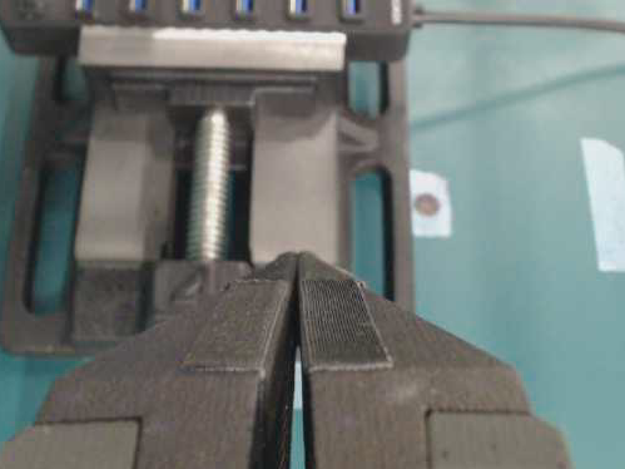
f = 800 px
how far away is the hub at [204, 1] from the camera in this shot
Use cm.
30.2
